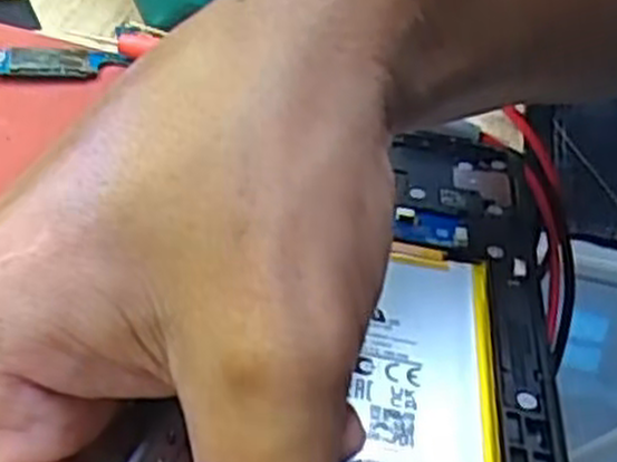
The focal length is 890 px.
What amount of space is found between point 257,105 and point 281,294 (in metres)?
0.031

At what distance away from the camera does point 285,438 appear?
0.130m

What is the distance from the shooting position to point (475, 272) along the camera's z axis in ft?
0.821

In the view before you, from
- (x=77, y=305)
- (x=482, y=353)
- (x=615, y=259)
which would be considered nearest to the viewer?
(x=77, y=305)

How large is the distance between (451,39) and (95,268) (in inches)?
3.65

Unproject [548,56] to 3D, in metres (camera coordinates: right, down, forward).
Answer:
(0.055, -0.041, 0.216)

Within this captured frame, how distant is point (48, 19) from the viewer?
1.156ft

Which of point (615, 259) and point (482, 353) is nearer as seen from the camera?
point (482, 353)

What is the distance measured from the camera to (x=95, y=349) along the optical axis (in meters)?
0.132

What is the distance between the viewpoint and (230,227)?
13.4cm

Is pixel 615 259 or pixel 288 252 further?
pixel 615 259

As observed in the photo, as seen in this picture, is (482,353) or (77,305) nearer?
(77,305)

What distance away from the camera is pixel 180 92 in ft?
0.471

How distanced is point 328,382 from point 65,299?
0.134 feet

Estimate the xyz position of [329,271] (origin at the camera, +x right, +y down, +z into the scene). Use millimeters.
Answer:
(3, 6, 136)

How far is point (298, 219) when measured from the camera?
5.36 inches

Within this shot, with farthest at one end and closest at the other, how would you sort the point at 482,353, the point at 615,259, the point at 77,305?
1. the point at 615,259
2. the point at 482,353
3. the point at 77,305

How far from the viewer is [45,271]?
131 mm

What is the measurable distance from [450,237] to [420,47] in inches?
3.82

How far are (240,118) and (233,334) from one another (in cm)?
3.4

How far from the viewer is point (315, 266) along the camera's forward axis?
135 mm

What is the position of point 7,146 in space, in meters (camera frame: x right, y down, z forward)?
(-0.095, -0.027, 0.271)

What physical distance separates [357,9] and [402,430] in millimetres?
97
